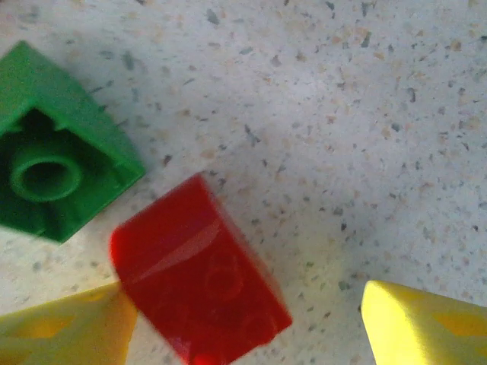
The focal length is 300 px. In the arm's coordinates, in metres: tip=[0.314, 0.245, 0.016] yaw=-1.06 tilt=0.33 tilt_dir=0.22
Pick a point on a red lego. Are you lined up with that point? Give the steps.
Red lego: at (188, 269)
Where the gripper would land: (249, 296)
Error right in the picture ≈ -0.017 m
Error up in the picture ≈ 0.017 m
Picture right, in the arm's axes = (cos(yaw), sin(yaw)) = (cos(-1.06), sin(-1.06)) = (0.489, -0.872)
Picture up, in the arm's axes = (-sin(yaw), cos(yaw)) = (0.872, 0.489)
Move = error right · picture right + error up · picture up = -0.017 · (0.489, -0.872) + 0.017 · (0.872, 0.489) = (0.007, 0.023) m
Target = tip + move = (0.314, 0.245) + (0.007, 0.023) = (0.321, 0.268) m
Distance to move = √(0.007² + 0.023²) = 0.024 m
Lined up (within 0.02 m)? 0.024 ≥ 0.02, so no
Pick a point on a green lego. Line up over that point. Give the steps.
Green lego: at (68, 161)
Where the gripper would land: (249, 296)
Error right in the picture ≈ -0.043 m
Error up in the picture ≈ 0.044 m
Picture right, in the arm's axes = (cos(yaw), sin(yaw)) = (cos(-1.06), sin(-1.06)) = (0.489, -0.872)
Picture up, in the arm's axes = (-sin(yaw), cos(yaw)) = (0.872, 0.489)
Move = error right · picture right + error up · picture up = -0.043 · (0.489, -0.872) + 0.044 · (0.872, 0.489) = (0.017, 0.059) m
Target = tip + move = (0.314, 0.245) + (0.017, 0.059) = (0.331, 0.304) m
Distance to move = √(0.017² + 0.059²) = 0.061 m
Lined up before the move (within 0.02 m)? 0.061 ≥ 0.02, so no
